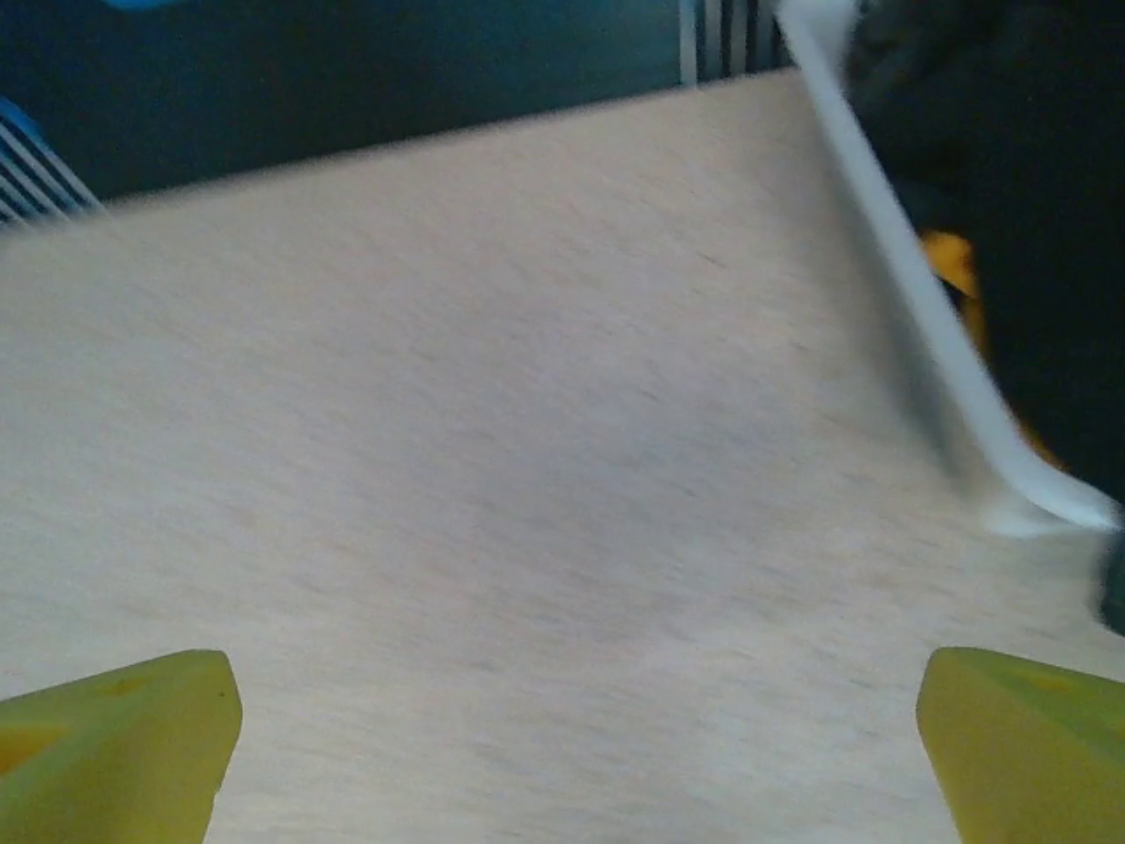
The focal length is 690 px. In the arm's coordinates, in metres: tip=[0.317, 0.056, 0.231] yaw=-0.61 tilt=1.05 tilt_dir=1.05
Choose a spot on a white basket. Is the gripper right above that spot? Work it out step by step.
White basket: at (1029, 500)
Spot straight below the gripper: (661, 813)
Offset right in the picture ≈ 0.127 m
Offset up in the picture ≈ 0.077 m
Picture right, in the arm's axes = (cos(yaw), sin(yaw)) = (cos(-0.61), sin(-0.61)) = (0.820, -0.573)
Picture up, in the arm's axes = (-sin(yaw), cos(yaw)) = (0.573, 0.820)
Move = offset right × picture right + offset up × picture up = 0.127 × (0.820, -0.573) + 0.077 × (0.573, 0.820) = (0.148, -0.010) m
Goal = tip + move = (0.317, 0.056) + (0.148, -0.010) = (0.465, 0.046) m
Length of the move = √(0.148² + (-0.010)²) = 0.148 m
Lined up (within 0.02 m)? 0.148 ≥ 0.02, so no
